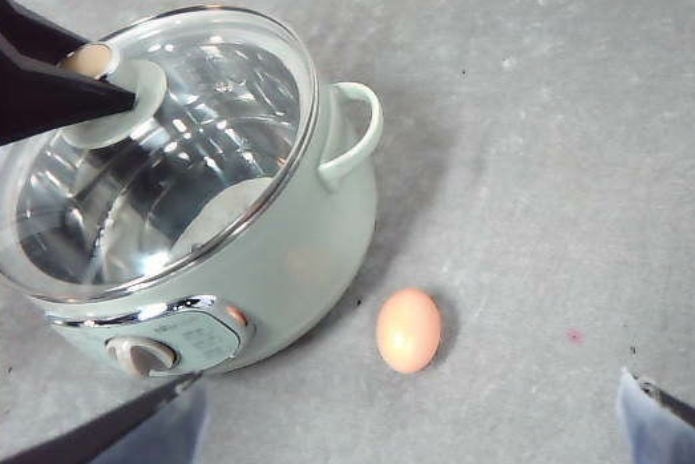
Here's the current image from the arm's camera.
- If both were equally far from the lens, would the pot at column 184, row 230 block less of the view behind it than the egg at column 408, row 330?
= no
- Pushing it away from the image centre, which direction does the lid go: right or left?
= left
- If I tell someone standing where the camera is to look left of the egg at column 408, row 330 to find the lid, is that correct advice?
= yes
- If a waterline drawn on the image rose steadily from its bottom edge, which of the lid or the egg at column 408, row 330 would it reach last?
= the lid
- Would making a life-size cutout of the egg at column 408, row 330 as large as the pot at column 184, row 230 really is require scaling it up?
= yes
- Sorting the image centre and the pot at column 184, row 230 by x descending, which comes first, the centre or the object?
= the centre
